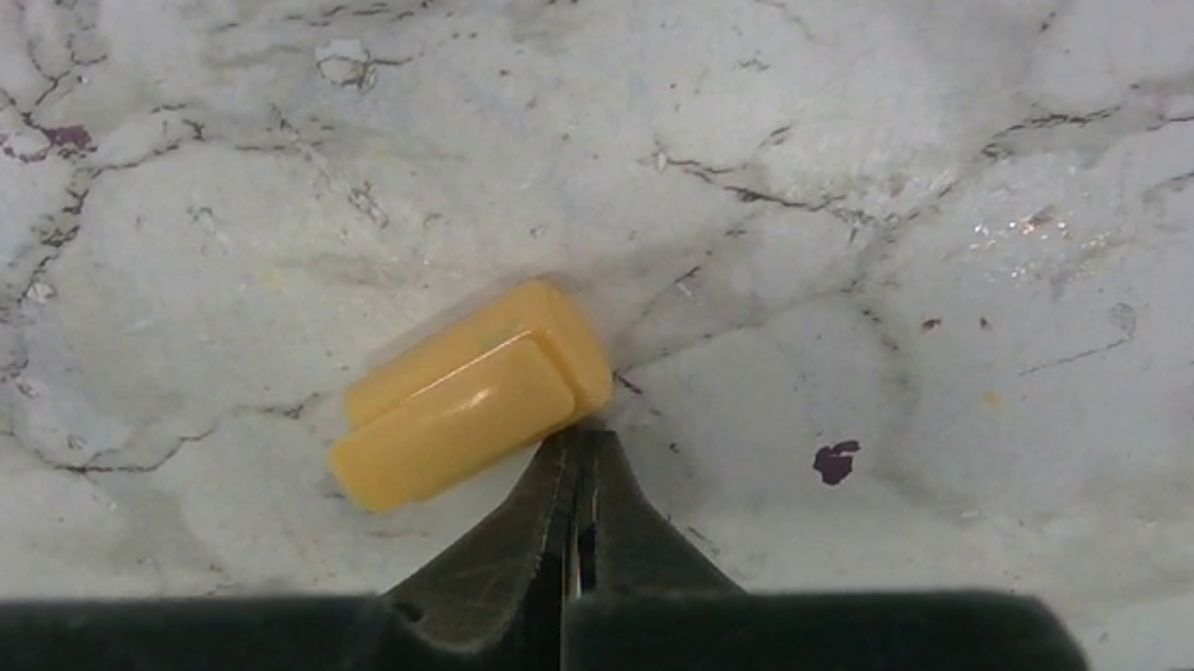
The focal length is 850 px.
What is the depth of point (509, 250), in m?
0.14
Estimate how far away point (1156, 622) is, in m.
0.17
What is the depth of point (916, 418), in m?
0.15
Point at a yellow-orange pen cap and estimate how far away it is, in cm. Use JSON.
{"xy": [513, 373], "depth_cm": 12.9}
